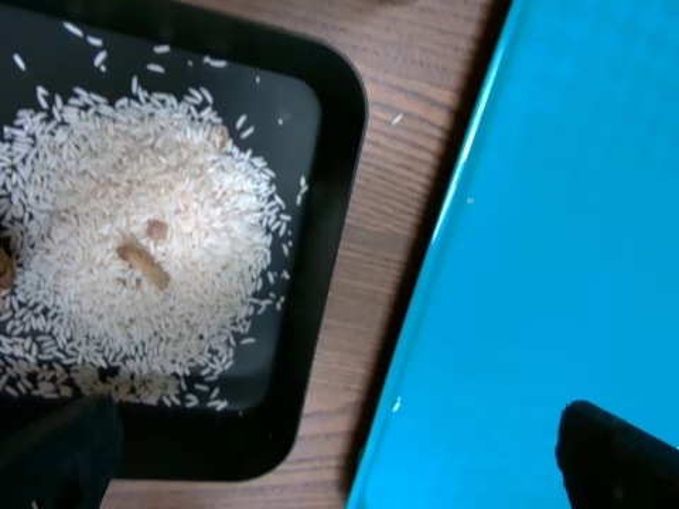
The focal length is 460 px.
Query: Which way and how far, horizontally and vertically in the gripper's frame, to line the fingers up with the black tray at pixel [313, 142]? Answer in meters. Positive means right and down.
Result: [-0.012, -0.027]
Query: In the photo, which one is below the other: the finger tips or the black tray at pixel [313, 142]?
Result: the finger tips
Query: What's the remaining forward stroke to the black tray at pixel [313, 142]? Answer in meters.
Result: 0.140
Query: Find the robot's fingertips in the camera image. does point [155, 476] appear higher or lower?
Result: lower
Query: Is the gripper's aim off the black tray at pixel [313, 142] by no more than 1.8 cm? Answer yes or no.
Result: no
